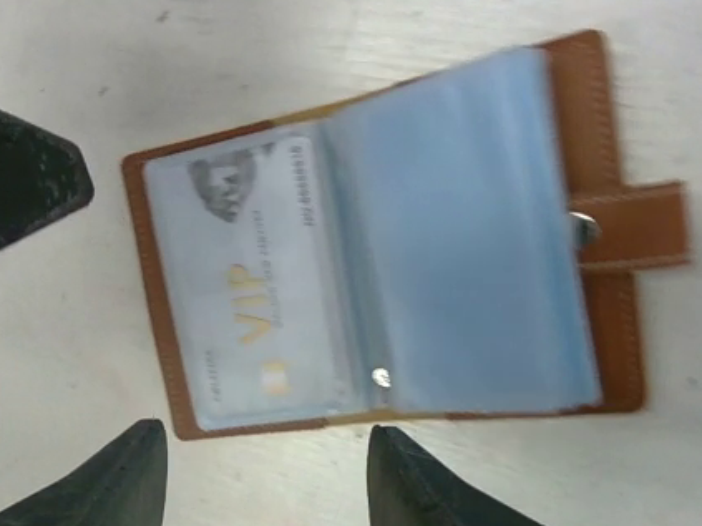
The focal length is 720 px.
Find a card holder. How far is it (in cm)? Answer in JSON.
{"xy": [638, 213], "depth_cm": 18.9}
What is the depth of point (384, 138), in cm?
21.1
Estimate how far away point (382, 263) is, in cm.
21.5
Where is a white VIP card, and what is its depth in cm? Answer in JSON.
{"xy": [241, 204], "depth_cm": 23.4}
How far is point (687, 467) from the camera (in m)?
0.213
